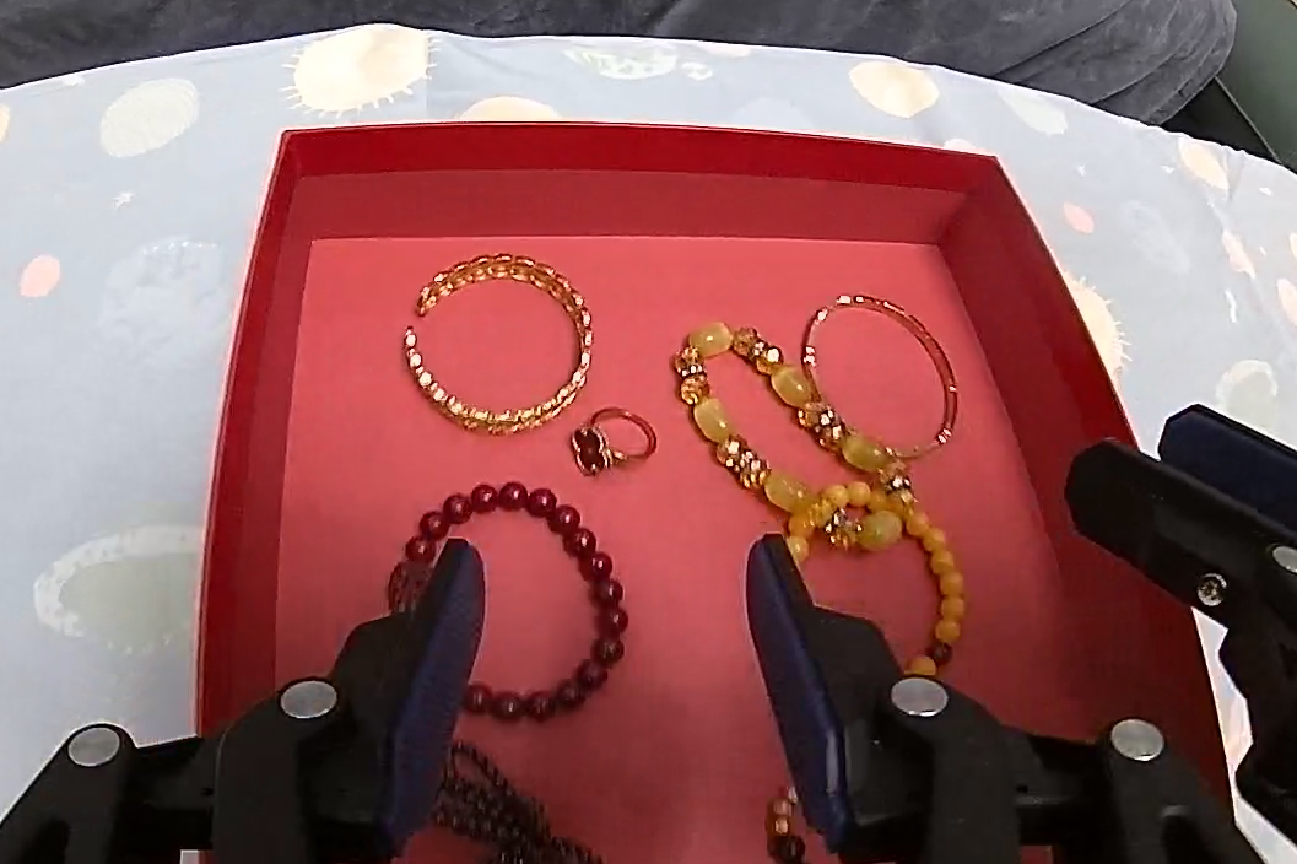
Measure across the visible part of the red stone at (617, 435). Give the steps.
True size ≈ 2.5 cm
Edges: (571, 451), (651, 424)
Apparent size = √((651 - 571)² + (451 - 424)²) = 84 px
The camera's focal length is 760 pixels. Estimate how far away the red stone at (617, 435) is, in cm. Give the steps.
Distance from the camera = focal length × true size / apparent size = 760 × 2.5 / 84 = 22.6 cm
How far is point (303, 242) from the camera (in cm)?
22.5
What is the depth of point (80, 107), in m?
0.263
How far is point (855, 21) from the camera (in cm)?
74.6
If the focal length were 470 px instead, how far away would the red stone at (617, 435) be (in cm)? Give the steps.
Distance from the camera = focal length × true size / apparent size = 470 × 2.5 / 84 = 14.0 cm
